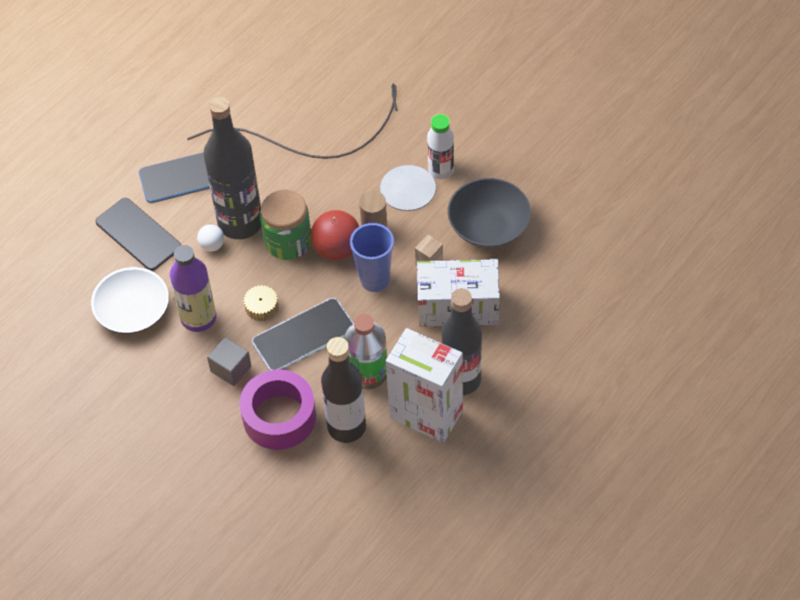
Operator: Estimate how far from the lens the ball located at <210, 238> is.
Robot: Depth: 294 cm.
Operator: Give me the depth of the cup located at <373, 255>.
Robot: Maybe 292 cm.
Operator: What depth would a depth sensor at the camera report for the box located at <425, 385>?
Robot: It's about 265 cm away.
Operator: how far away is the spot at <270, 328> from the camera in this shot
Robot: Maybe 288 cm.
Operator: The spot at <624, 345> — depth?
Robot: I'd say 285 cm.
